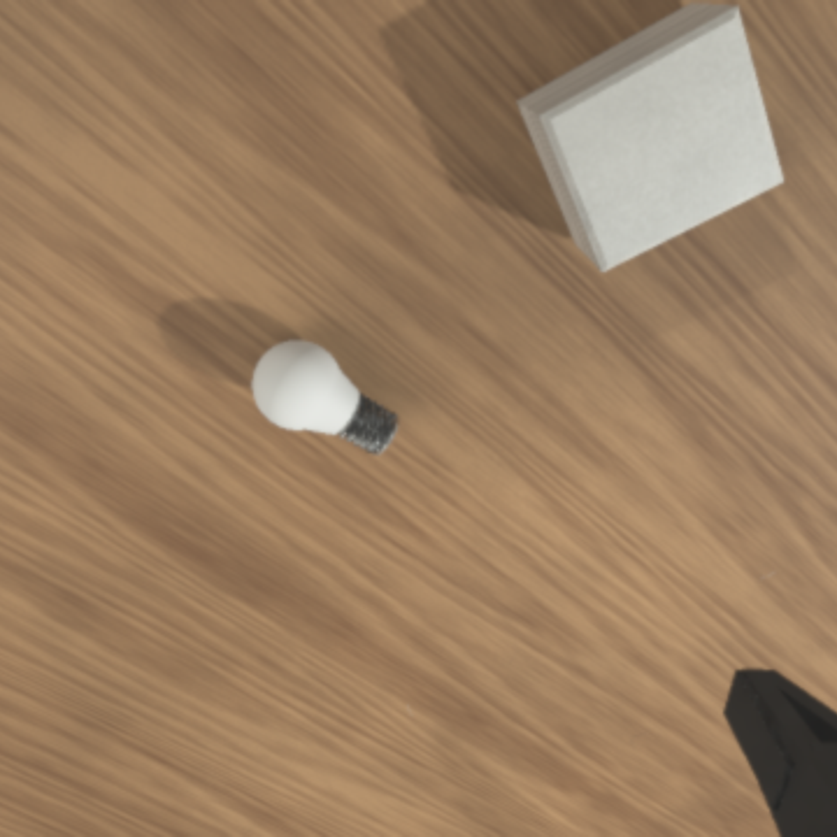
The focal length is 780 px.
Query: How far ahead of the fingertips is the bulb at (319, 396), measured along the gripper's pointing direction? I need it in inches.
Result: Estimated 3.1 inches.
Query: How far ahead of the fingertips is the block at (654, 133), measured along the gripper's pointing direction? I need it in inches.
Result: Estimated 3.1 inches.
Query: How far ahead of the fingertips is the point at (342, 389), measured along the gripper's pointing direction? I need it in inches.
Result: Estimated 3.3 inches.
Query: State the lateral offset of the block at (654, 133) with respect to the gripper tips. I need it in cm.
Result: Roughly 5.6 centimetres right.
